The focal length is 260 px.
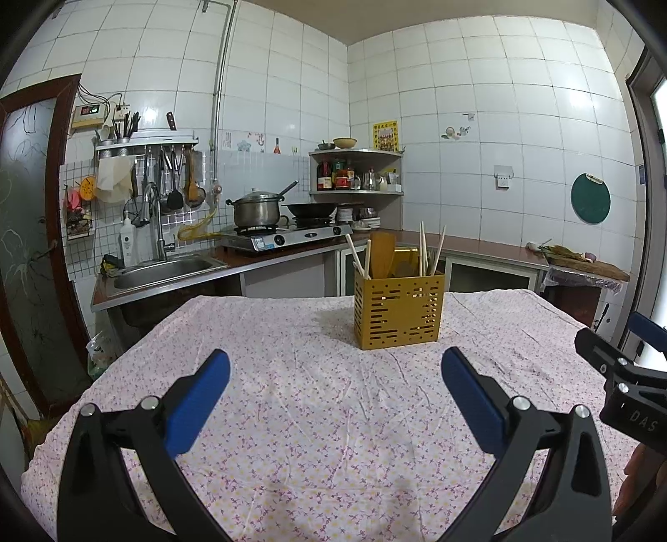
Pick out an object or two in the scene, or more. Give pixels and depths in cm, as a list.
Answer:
- wooden spatula [382, 254]: 45.8 cm
- flowered tablecloth [317, 417]: 28.3 cm
- lidded pot [255, 211]: 119.3 cm
- wok [311, 209]: 149.0 cm
- yellow utensil holder [399, 311]: 42.5 cm
- sink [165, 269]: 94.8 cm

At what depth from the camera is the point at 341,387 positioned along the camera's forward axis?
33.9cm

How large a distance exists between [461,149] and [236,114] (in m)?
1.587

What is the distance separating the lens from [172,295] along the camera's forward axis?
0.835m

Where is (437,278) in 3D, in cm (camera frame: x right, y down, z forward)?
(17.9, 0.8, 42.1)

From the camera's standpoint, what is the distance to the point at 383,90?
71.55 inches

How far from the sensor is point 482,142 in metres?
1.447

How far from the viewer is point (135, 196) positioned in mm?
971

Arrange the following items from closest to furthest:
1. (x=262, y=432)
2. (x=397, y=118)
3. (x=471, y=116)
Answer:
(x=262, y=432), (x=471, y=116), (x=397, y=118)

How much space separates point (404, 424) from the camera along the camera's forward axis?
0.870ft

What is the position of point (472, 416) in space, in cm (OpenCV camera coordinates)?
(5.2, 5.3, 7.5)

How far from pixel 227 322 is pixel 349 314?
0.893 feet

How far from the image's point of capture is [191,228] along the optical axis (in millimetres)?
1253

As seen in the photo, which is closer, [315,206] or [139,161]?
[139,161]

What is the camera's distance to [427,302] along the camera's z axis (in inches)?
16.88

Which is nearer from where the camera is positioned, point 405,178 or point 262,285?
point 262,285

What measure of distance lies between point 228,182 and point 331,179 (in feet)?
2.685

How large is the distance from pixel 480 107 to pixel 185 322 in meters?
2.119
